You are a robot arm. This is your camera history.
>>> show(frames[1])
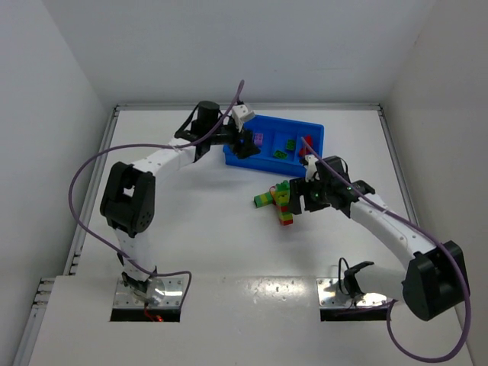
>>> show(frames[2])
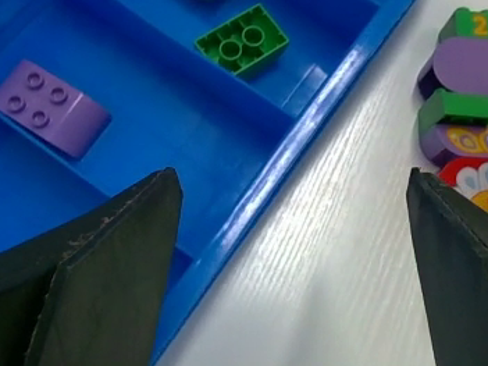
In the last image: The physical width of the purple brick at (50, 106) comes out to 3 centimeters.
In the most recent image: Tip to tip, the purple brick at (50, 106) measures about 6 centimeters.
